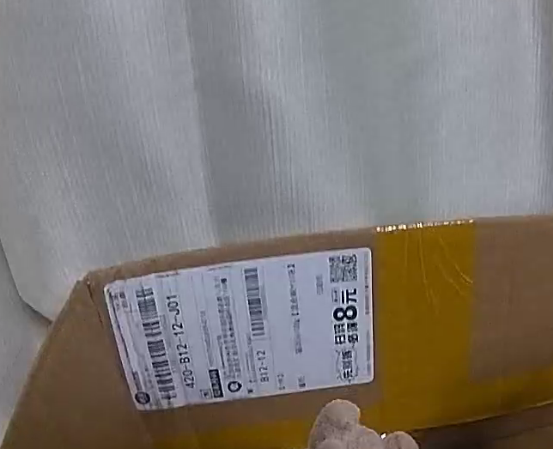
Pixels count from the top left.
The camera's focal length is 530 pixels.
Need the closer of point (x=153, y=42) and point (x=182, y=171) to the camera.
point (x=153, y=42)
Range to point (x=116, y=340), in millimeters?
242
What is the direct line distance between point (x=112, y=263) and point (x=182, y=171), in millimeters?
54
How far does point (x=153, y=42) sit from point (x=116, y=340), in millimeters?
137
What is the depth value of point (x=112, y=263), in millimeters?
233
